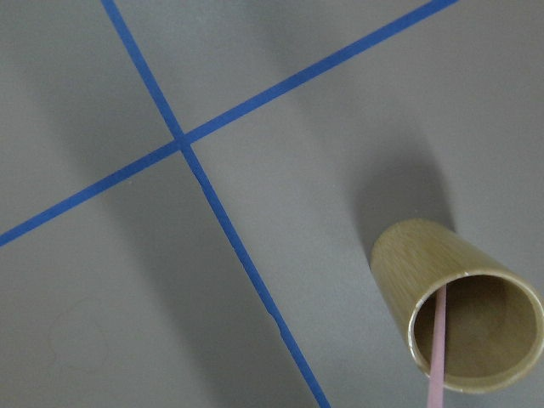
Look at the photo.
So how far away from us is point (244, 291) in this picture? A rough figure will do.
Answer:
About 15 inches.
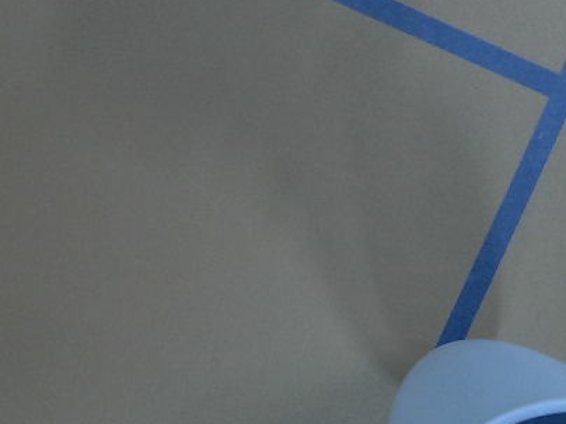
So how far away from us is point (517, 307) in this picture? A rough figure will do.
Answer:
About 10 inches.
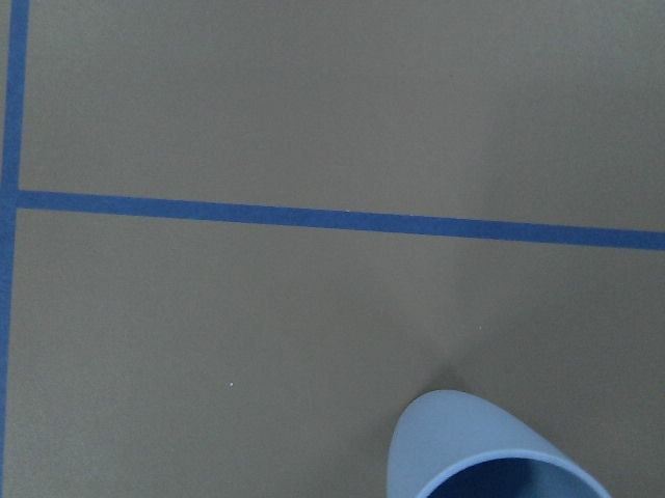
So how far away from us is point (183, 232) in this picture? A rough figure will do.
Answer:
About 10 inches.
